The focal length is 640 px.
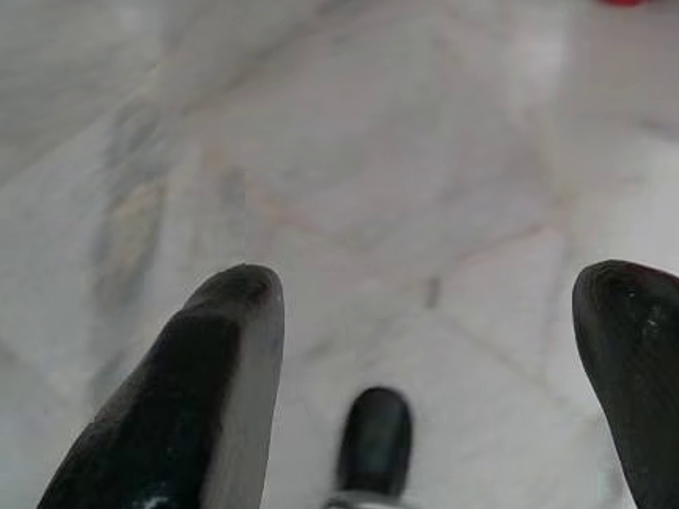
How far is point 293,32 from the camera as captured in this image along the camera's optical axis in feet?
2.682

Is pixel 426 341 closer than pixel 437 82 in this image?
Yes

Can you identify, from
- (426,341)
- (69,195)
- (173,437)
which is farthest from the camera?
(69,195)

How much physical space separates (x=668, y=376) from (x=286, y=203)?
0.683 m

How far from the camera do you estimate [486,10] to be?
2.680 ft

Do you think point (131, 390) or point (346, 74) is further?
point (346, 74)

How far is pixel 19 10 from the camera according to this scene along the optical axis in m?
0.848

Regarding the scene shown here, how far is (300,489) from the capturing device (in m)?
0.667

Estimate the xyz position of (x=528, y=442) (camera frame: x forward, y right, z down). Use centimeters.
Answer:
(64.8, 19.1, 19.0)

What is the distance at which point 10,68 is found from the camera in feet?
2.746

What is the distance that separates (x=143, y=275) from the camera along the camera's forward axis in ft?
2.424

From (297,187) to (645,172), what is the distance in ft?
1.389

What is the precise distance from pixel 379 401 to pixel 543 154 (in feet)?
1.154

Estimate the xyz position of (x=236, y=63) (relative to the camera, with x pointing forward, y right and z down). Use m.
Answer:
(0.811, -0.134, -0.246)

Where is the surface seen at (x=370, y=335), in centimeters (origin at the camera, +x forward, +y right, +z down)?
(68.9, 3.2, 8.7)

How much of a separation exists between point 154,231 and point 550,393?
0.478m

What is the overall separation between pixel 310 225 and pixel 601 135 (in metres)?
0.378

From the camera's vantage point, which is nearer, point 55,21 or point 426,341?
point 426,341

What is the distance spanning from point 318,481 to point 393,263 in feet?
0.801

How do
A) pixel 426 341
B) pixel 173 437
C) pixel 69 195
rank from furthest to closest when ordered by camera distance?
pixel 69 195, pixel 426 341, pixel 173 437

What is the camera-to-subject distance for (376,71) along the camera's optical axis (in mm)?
801

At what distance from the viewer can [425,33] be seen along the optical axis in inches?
31.91

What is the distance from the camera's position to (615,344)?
87mm
